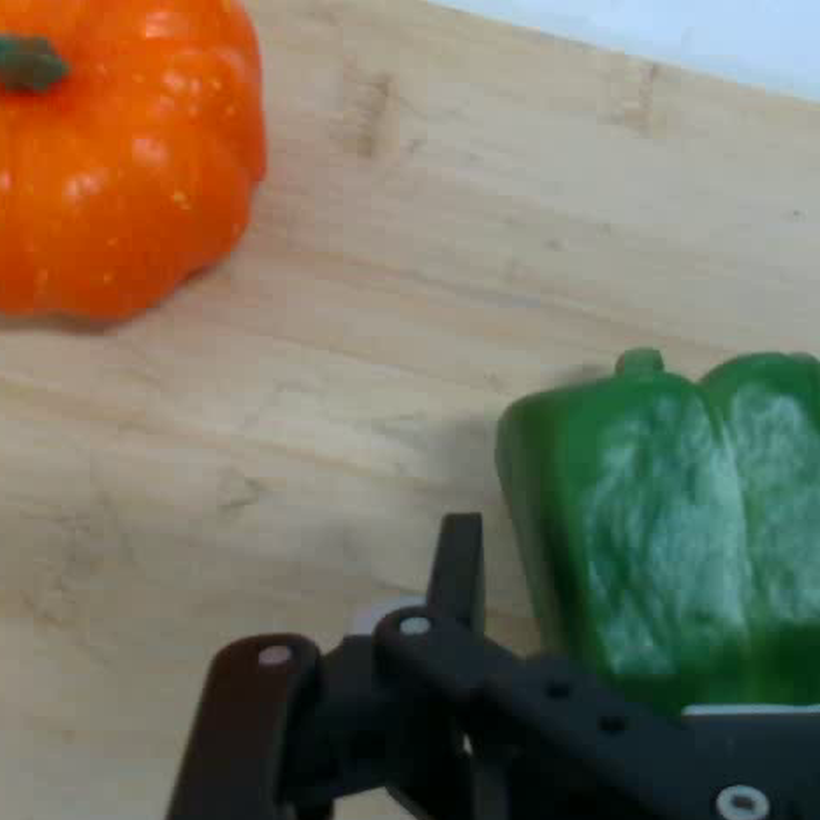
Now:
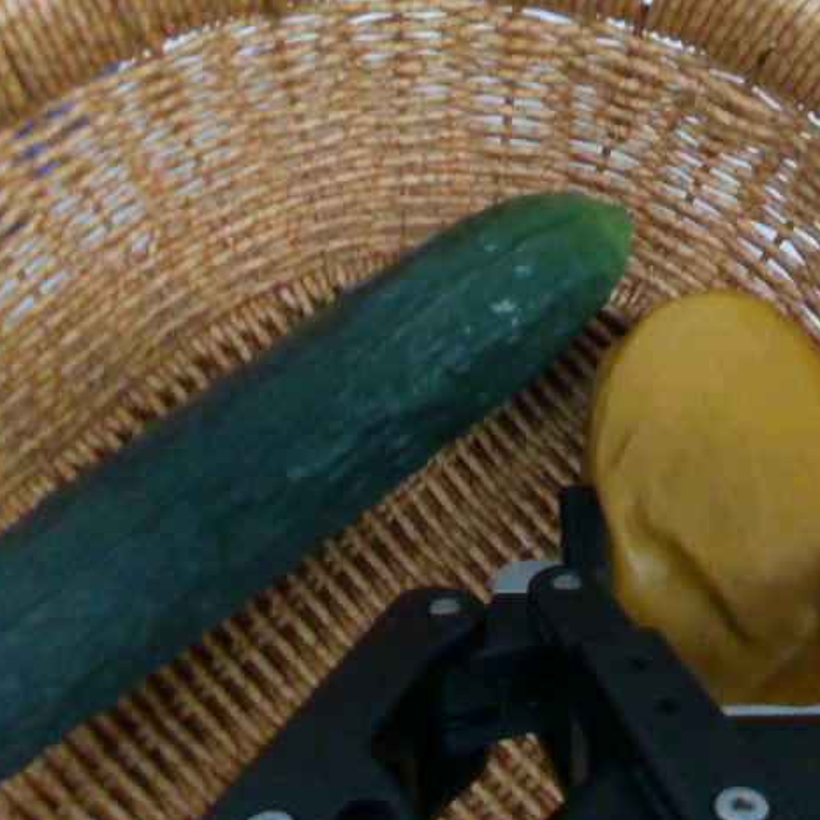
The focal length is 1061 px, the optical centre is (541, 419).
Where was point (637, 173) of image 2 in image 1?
out of view
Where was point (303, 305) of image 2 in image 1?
out of view
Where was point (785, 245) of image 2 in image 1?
out of view
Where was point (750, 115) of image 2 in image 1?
out of view
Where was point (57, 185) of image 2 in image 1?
out of view
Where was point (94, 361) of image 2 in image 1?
out of view
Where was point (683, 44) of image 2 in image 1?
out of view
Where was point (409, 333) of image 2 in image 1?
out of view
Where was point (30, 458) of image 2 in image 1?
out of view
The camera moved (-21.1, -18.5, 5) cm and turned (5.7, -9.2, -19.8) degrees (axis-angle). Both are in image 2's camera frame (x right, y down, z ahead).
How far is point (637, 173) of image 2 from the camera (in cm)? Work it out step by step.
Match in image 1: out of view, so can't triangulate
Depth by eye: about 24.8 cm
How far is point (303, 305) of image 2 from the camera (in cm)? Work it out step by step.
Match in image 1: out of view, so can't triangulate
Depth by eye: about 25.6 cm
